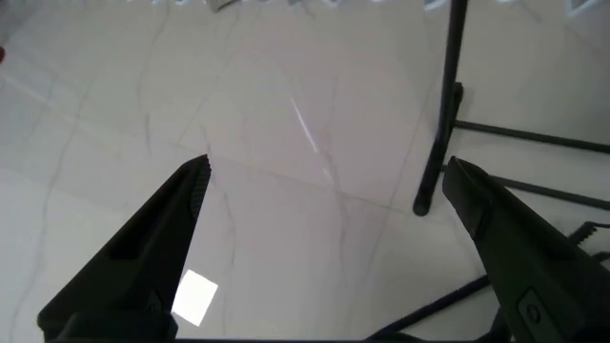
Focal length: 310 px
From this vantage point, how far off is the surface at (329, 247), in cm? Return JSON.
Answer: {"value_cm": 80.6}
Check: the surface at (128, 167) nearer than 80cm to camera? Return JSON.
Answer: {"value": false}
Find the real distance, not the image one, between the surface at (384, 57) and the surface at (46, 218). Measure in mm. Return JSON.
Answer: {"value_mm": 1373}
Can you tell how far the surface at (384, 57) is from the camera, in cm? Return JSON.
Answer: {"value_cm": 102.1}
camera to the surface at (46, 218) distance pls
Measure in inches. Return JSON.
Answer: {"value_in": 45.8}
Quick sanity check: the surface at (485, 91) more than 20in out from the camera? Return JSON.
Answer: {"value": true}
